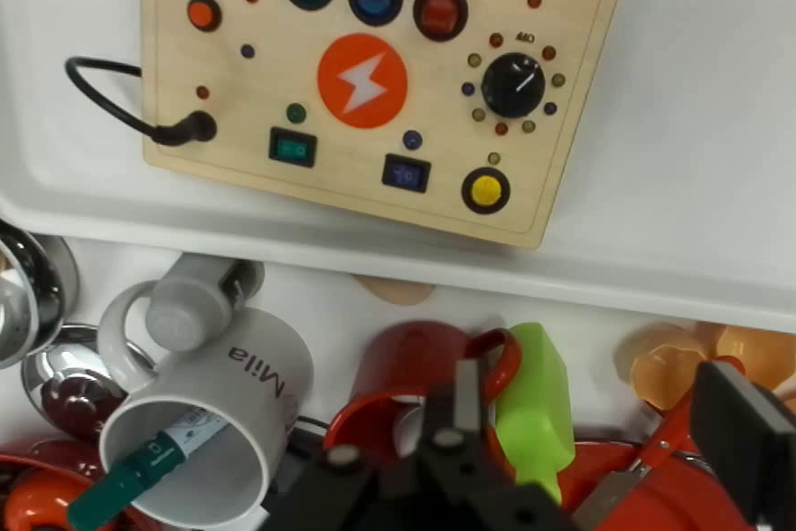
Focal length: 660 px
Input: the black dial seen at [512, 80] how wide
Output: Best guess: 2.7 centimetres.
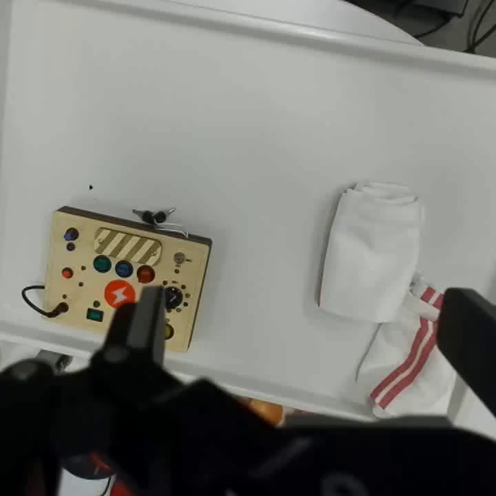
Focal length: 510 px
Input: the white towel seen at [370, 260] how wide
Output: Best guess: 10.2 centimetres.
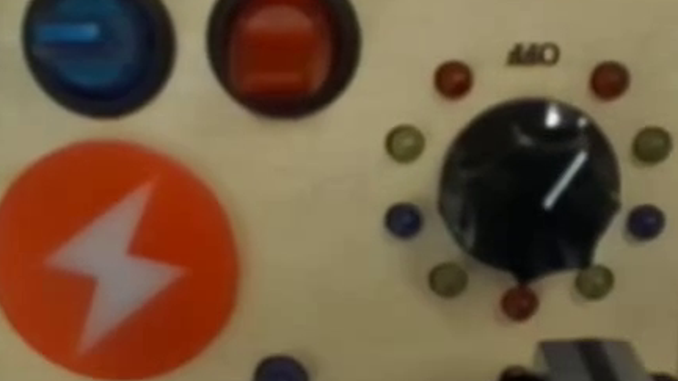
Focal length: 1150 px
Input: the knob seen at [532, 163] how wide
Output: Best guess: 2.5 centimetres.
